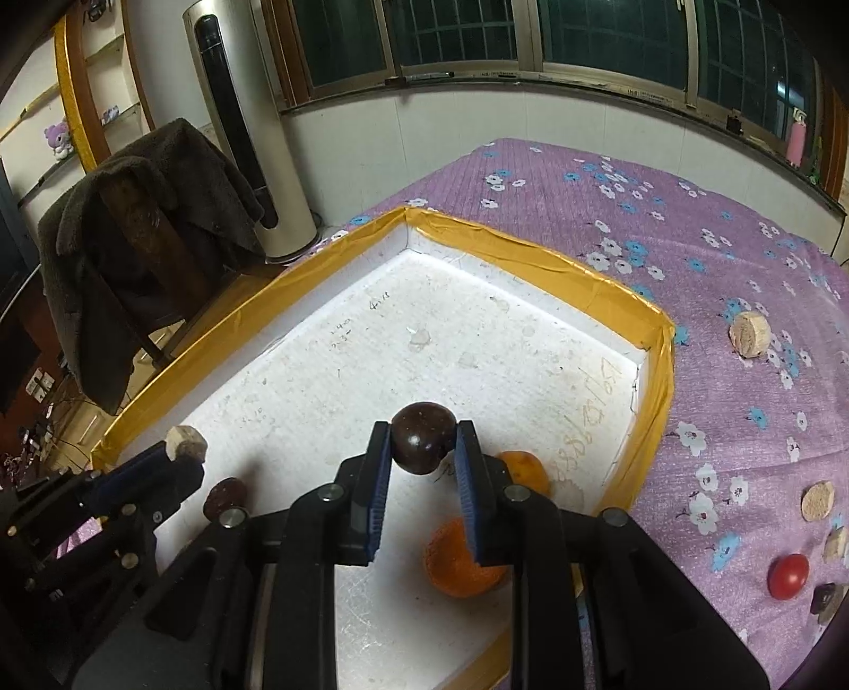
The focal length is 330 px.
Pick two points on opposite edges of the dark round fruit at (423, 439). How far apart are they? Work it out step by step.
Real span ≈ 2.7 cm
Opposite edges: (423, 402), (423, 475)
Apparent span = 475 − 402 = 73 px
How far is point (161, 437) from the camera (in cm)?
16.6
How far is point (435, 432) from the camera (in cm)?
10.9
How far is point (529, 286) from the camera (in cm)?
20.9
